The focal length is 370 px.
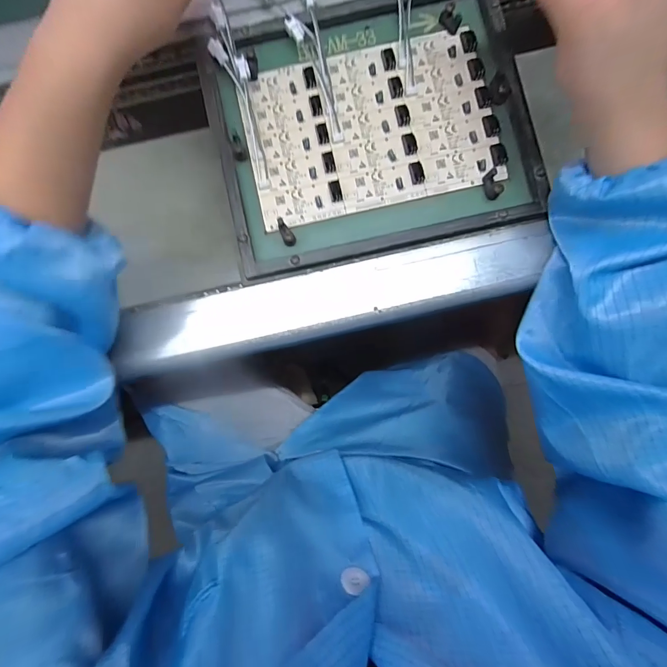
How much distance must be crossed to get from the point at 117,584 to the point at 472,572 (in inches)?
9.52

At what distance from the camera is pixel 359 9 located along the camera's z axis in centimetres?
28.8

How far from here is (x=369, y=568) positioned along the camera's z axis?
0.27m

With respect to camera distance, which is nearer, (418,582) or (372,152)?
(418,582)

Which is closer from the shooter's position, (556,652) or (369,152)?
(556,652)

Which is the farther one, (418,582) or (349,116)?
(349,116)

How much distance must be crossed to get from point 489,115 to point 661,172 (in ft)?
0.42

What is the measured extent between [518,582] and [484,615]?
0.107ft

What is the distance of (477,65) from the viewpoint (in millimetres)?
293

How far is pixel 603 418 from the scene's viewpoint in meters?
0.27

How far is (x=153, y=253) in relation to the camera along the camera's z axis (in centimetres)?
37.3

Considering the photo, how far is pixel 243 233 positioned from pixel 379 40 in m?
0.19

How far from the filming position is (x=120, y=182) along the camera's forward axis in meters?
0.35

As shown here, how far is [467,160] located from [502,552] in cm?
27.7

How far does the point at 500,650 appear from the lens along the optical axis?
0.22 metres

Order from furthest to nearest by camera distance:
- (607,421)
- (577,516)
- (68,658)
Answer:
(577,516) → (607,421) → (68,658)

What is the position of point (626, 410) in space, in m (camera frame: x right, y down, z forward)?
(0.191, 0.050, 0.260)

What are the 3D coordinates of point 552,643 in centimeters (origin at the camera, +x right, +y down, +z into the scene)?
(11.3, 16.2, 20.6)

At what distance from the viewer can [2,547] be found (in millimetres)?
150

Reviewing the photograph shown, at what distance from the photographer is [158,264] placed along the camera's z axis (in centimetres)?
37.7

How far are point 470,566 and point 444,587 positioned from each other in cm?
2.3

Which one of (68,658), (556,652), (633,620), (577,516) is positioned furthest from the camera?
(577,516)

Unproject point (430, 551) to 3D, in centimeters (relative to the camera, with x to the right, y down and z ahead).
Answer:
(6.8, 15.9, 27.8)
